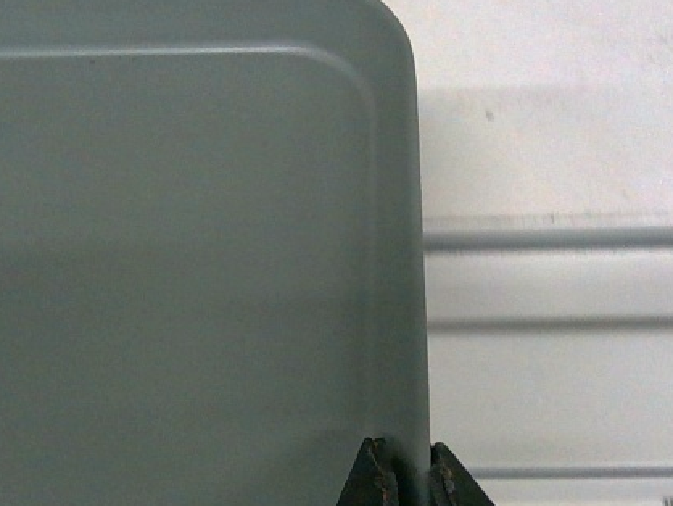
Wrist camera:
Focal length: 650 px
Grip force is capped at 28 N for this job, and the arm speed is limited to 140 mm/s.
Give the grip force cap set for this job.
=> 28 N
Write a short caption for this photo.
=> Gripper at the edge of a grey panel
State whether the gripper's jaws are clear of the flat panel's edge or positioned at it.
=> The jaws are positioned at the panel's edge.
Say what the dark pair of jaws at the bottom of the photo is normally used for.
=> Gripping and holding objects
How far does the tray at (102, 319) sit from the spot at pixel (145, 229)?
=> Approximately 2.2 centimeters.
